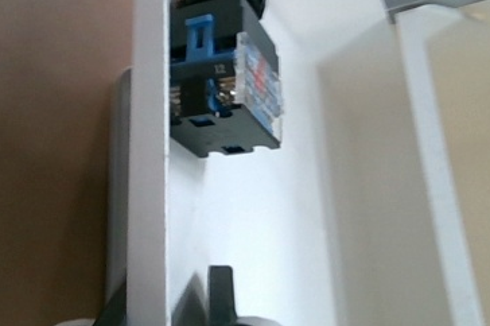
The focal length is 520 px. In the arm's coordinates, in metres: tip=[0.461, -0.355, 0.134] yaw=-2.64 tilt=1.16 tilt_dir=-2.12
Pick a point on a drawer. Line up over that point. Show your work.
Drawer: at (152, 107)
Going straight down, the gripper lands at: (178, 297)
Gap right in the image ≈ -0.041 m
Gap up in the image ≈ 0.049 m
Image right, in the arm's axes = (cos(yaw), sin(yaw)) = (cos(-2.64), sin(-2.64)) = (-0.877, -0.481)
Image up, in the arm's axes = (-sin(yaw), cos(yaw)) = (0.481, -0.877)
Move = gap right × image right + gap up × image up = -0.041 × (-0.877, -0.481) + 0.049 × (0.481, -0.877) = (0.060, -0.023) m
Target = tip + move = (0.461, -0.355) + (0.060, -0.023) = (0.521, -0.378) m
Length of the move = √(0.060² + (-0.023)²) = 0.064 m
Lined up before the move (within 0.02 m)? 0.064 ≥ 0.02, so no
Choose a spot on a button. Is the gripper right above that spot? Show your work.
Button: at (226, 41)
Going straight down, the gripper lands at: (178, 297)
Gap right in the image ≈ -0.022 m, after correcting for the viewing angle (in raw pixels, the point is right of the landing spot)
Gap up in the image ≈ 0.074 m
Image right, in the arm's axes = (cos(yaw), sin(yaw)) = (cos(-2.64), sin(-2.64)) = (-0.877, -0.481)
Image up, in the arm's axes = (-sin(yaw), cos(yaw)) = (0.481, -0.877)
Move = gap right × image right + gap up × image up = -0.022 × (-0.877, -0.481) + 0.074 × (0.481, -0.877) = (0.055, -0.054) m
Target = tip + move = (0.461, -0.355) + (0.055, -0.054) = (0.516, -0.409) m
Length of the move = √(0.055² + (-0.054)²) = 0.077 m
Lined up (within 0.02 m)? 0.077 ≥ 0.02, so no
